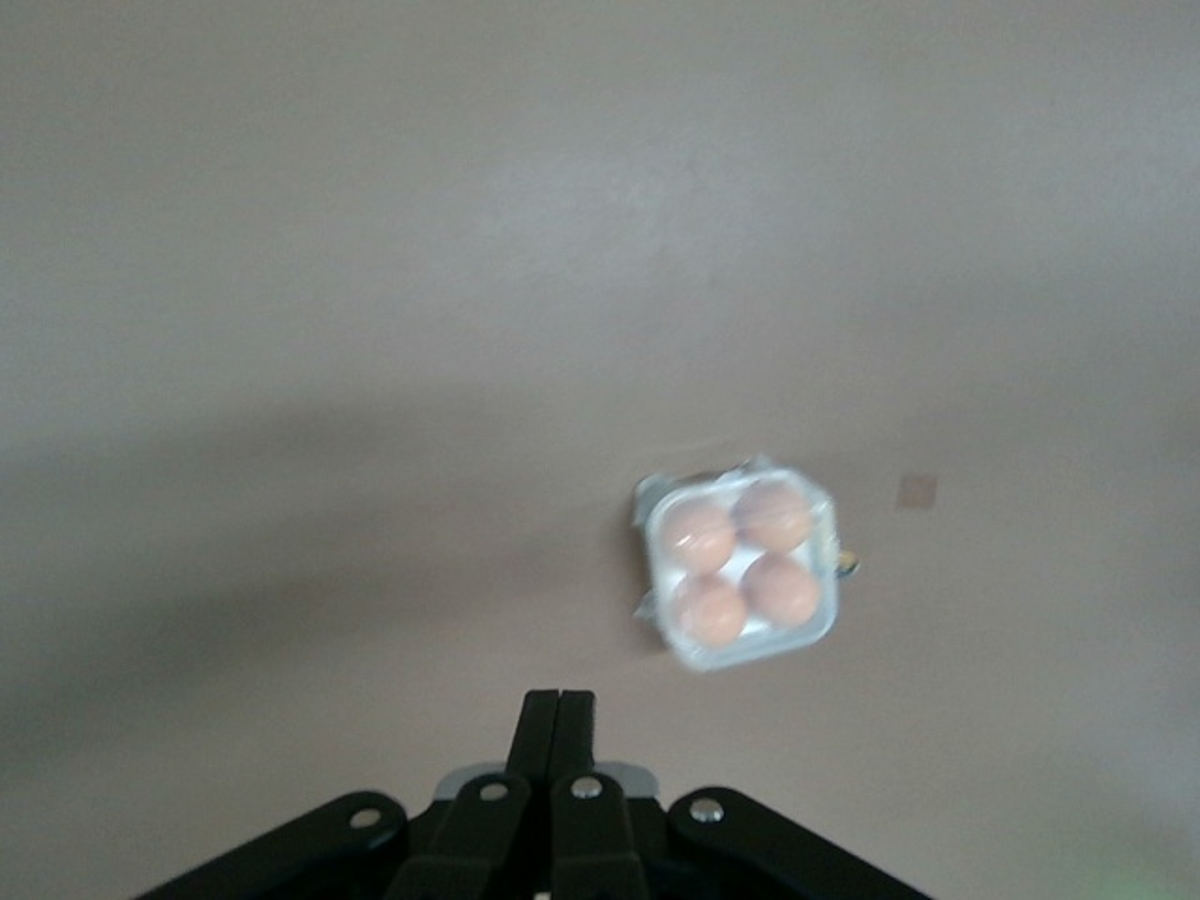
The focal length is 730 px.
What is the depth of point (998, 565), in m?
0.516
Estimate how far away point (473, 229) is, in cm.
38.8
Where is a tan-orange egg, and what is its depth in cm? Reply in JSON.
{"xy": [709, 614], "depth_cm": 40.5}
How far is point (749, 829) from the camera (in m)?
0.104
